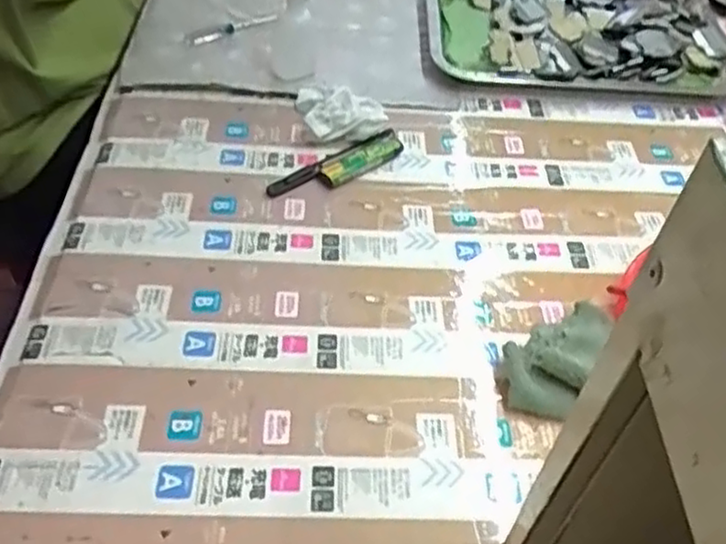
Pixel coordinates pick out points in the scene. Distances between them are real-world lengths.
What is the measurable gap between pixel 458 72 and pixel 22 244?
0.658m

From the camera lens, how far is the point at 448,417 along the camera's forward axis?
454mm

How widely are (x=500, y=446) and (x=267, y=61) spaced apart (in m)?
0.414

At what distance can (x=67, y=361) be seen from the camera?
46.0cm

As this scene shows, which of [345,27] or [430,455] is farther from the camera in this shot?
[345,27]

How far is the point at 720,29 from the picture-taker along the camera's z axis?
2.438 feet

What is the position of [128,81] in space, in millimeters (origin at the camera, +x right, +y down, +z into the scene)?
(-221, -180, 673)

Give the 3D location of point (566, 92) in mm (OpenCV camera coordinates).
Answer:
(195, -172, 682)

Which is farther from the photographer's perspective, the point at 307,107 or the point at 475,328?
the point at 307,107

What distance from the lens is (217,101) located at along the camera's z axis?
25.63 inches

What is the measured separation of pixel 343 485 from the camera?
0.419 meters

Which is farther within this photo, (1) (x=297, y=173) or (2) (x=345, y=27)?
(2) (x=345, y=27)

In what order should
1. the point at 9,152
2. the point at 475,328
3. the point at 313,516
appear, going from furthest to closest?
the point at 9,152
the point at 475,328
the point at 313,516

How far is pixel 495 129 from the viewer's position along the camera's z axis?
25.68 inches

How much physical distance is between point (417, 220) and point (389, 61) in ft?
0.708

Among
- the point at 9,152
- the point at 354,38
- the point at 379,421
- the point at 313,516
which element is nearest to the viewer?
the point at 313,516

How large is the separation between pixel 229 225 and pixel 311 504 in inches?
9.00

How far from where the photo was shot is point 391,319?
1.646 ft

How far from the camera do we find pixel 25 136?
778mm

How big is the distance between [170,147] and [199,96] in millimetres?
75

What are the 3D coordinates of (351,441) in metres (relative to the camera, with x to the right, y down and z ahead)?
(-0.007, 0.103, 0.438)

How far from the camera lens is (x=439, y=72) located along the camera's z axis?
2.259ft

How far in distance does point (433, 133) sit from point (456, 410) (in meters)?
0.276
